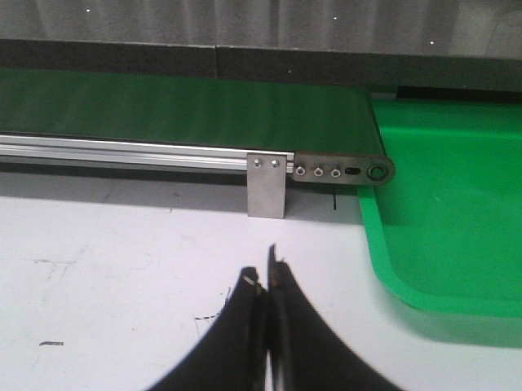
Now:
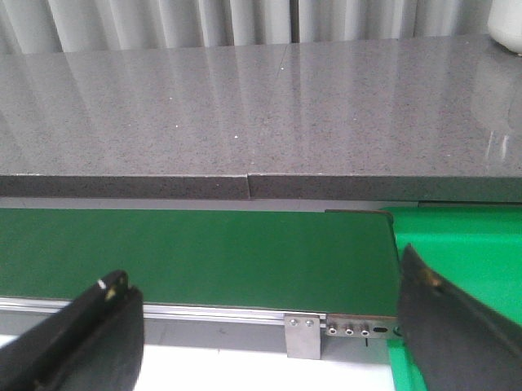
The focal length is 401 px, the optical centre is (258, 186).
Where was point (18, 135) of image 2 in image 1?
out of view
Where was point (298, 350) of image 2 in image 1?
[260, 205]
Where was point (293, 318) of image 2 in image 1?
[257, 158]
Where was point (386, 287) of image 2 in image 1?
[361, 136]
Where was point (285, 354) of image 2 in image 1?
[245, 214]
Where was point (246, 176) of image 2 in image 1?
[214, 47]
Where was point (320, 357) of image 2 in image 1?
[284, 216]
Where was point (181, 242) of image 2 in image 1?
[134, 97]
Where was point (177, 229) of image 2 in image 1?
[131, 87]
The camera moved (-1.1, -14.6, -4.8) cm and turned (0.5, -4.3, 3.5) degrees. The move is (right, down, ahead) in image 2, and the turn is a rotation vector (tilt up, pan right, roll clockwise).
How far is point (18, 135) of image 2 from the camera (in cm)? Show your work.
In image 1: out of view, so can't triangulate
Depth by eye ≈ 69.5 cm
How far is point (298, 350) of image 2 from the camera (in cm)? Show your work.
In image 1: (260, 205)
Lens distortion: small
Corrected for the turn = (260, 205) rotated by (-0.5, 4.3, -3.5) degrees = (291, 207)
Shift in y = 207 - 350 = -143 px
Pixels from centre = 207 - 186 = 21 px
Depth = (focal length · move down - pixels from centre · move ahead) / shift = (401 · (-14.6) - 21 · (-4.8)) / (-143) = (-5854.6 - (-100.8)) / (-143) = -5753.8 / (-143) = 40.2 cm
